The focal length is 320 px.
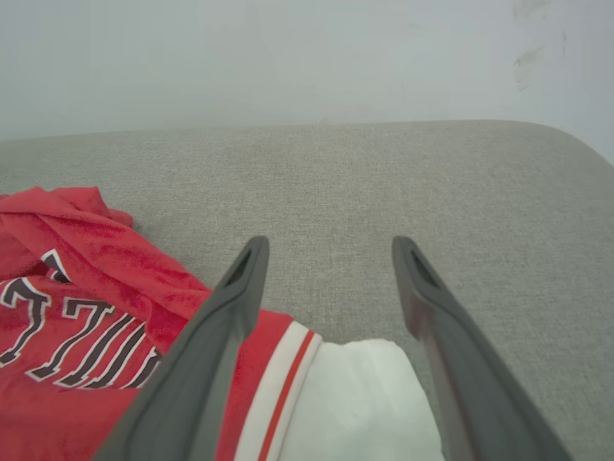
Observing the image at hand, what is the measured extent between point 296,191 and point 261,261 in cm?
18.6

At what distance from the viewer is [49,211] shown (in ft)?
0.61

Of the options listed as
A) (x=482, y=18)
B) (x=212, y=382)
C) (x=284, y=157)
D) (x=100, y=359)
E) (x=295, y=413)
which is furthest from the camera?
(x=482, y=18)

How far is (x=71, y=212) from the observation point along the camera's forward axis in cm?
18.8

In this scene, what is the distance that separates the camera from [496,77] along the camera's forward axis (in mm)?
505

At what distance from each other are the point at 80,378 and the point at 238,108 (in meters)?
0.49

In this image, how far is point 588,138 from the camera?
570mm

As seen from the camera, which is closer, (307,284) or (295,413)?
(295,413)

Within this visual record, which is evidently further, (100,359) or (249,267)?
(100,359)

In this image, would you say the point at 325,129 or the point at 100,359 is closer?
the point at 100,359

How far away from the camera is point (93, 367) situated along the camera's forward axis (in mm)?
178

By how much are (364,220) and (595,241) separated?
0.590 feet

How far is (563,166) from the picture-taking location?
0.976ft

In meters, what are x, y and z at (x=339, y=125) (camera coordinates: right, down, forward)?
(0.041, -0.133, 0.389)

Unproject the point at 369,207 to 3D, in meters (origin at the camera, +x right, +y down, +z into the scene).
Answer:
(0.053, -0.019, 0.257)

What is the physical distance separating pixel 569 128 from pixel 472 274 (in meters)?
0.58

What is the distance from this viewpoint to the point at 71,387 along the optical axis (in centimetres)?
16.5

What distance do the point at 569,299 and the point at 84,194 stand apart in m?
0.32

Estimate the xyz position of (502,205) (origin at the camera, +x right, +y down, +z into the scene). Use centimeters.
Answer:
(16.6, -2.1, 25.3)

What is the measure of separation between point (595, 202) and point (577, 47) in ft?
1.29

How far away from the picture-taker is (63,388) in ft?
0.53

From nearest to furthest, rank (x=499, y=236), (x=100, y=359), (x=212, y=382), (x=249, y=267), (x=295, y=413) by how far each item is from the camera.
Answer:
(x=212, y=382), (x=249, y=267), (x=295, y=413), (x=100, y=359), (x=499, y=236)

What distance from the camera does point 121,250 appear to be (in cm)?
18.5
